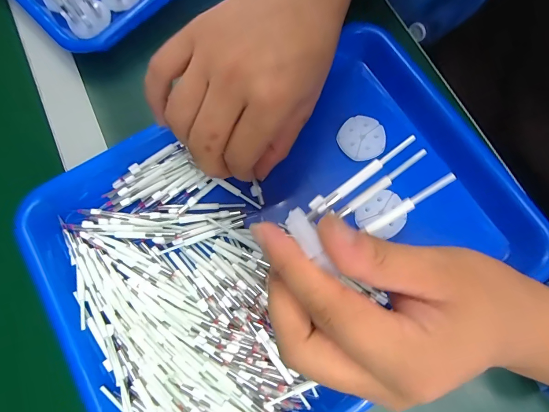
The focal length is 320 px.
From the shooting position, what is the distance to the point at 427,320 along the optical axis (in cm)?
12.9

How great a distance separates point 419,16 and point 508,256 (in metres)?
0.248

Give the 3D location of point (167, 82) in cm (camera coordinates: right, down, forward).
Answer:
(-6.8, -7.8, 20.4)

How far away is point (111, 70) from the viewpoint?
0.306m

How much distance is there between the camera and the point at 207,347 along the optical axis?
209 mm

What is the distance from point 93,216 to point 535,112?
1.253 feet

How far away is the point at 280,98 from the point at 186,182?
11.3cm

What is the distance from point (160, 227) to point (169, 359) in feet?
0.311

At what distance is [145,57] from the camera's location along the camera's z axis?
32.0 cm

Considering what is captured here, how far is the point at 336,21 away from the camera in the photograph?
0.209 m

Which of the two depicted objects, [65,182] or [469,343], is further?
[65,182]

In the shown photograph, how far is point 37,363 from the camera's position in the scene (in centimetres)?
69.0

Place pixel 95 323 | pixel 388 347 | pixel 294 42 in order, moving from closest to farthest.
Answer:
pixel 388 347 < pixel 294 42 < pixel 95 323

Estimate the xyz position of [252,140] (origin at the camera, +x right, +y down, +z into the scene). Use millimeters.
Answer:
(-14, -40, 195)

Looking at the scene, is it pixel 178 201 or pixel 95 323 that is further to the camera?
pixel 178 201

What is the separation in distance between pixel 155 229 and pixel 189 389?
0.115 m

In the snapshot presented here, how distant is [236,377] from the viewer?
20.0 centimetres

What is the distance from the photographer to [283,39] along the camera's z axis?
7.45 inches

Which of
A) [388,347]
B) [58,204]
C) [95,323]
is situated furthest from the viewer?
[58,204]

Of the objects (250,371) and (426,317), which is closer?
(426,317)

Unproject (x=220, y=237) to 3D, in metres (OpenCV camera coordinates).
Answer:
(-0.042, 0.025, 0.247)

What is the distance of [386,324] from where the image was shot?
124mm

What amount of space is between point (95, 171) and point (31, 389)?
71.3 cm
